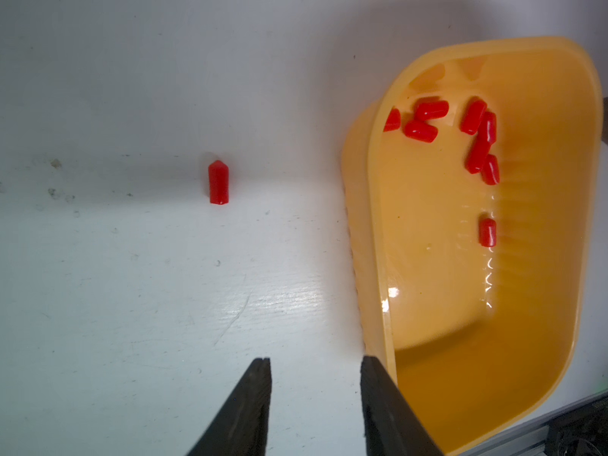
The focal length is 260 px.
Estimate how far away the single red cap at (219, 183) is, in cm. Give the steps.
Physical span ≈ 2.5 cm
Edges: (218, 160), (220, 204)
Span in the image = √((220 - 218)² + (204 - 160)²) = 44 px
Distance from the camera = focal length × physical span / span in the image = 260 × 2.5 / 44 = 14.8 cm
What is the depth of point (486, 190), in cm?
22.3
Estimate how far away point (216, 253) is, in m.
0.169
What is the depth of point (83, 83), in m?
0.133
